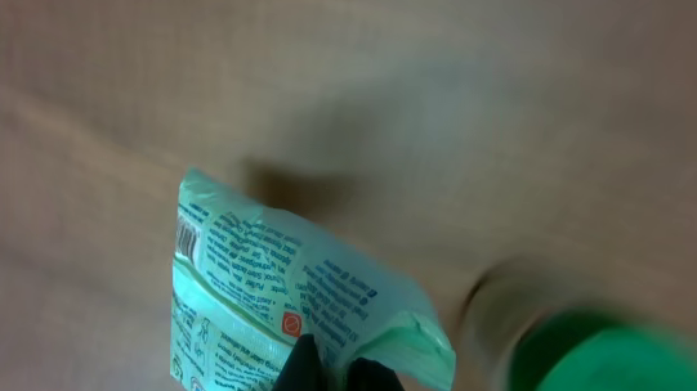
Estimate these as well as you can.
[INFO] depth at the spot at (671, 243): 21.4 cm
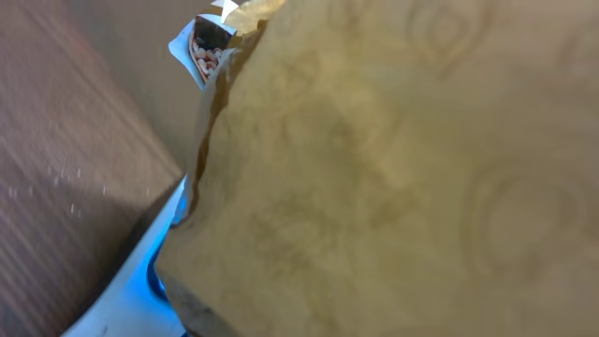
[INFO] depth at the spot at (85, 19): 30.7 cm
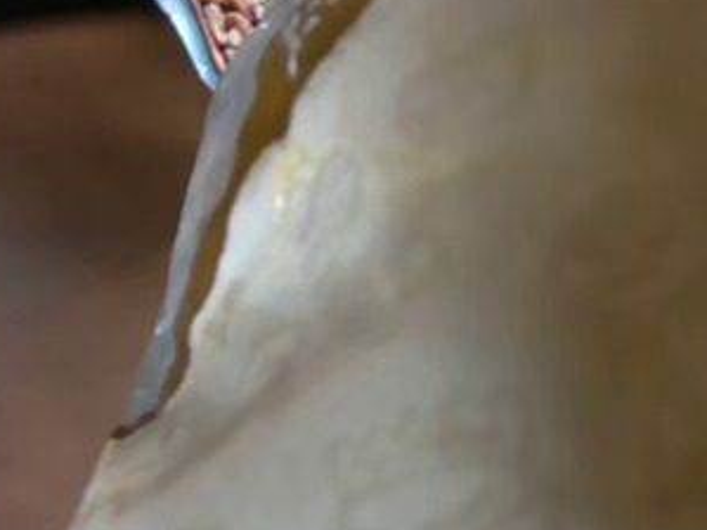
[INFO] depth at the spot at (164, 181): 34.5 cm
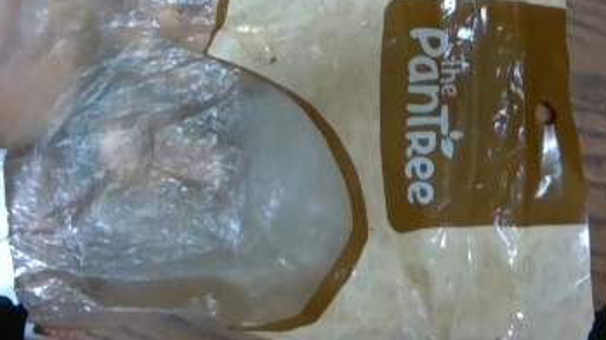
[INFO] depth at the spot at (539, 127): 17.0 cm
